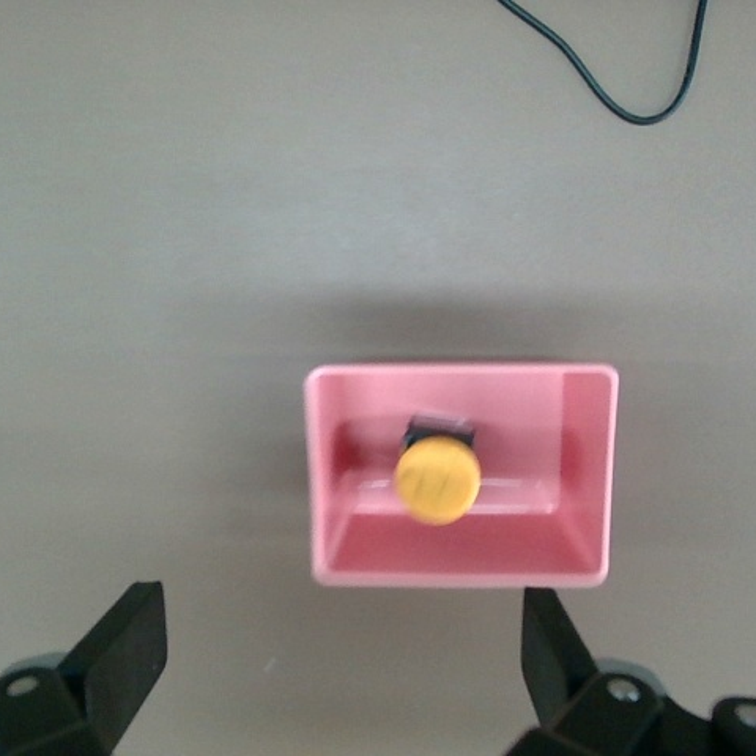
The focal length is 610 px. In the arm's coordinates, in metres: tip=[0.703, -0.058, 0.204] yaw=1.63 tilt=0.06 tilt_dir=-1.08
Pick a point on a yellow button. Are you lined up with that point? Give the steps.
Yellow button: at (438, 481)
Spot straight below the gripper: (386, 433)
Gap right in the image ≈ 0.028 m
Gap up in the image ≈ -0.004 m
Image right, in the arm's axes = (cos(yaw), sin(yaw)) = (cos(1.63), sin(1.63)) = (-0.059, 0.998)
Image up, in the arm's axes = (-sin(yaw), cos(yaw)) = (-0.998, -0.059)
Move = gap right × image right + gap up × image up = 0.028 × (-0.059, 0.998) + (-0.004) × (-0.998, -0.059) = (0.002, 0.028) m
New position = tip + move = (0.703, -0.058) + (0.002, 0.028) = (0.705, -0.030) m
Length of the move = √(0.002² + 0.028²) = 0.028 m
Lined up (within 0.02 m)? 0.028 ≥ 0.02, so no
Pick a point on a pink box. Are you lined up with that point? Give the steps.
Pink box: at (591, 457)
Spot straight below the gripper: (386, 433)
Gap right in the image ≈ 0.107 m
Gap up in the image ≈ -0.002 m
Image right, in the arm's axes = (cos(yaw), sin(yaw)) = (cos(1.63), sin(1.63)) = (-0.059, 0.998)
Image up, in the arm's axes = (-sin(yaw), cos(yaw)) = (-0.998, -0.059)
Move = gap right × image right + gap up × image up = 0.107 × (-0.059, 0.998) + (-0.002) × (-0.998, -0.059) = (-0.004, 0.107) m
New position = tip + move = (0.703, -0.058) + (-0.004, 0.107) = (0.699, 0.049) m
Length of the move = √((-0.004)² + 0.107²) = 0.107 m
Lined up (within 0.02 m)? 0.107 ≥ 0.02, so no
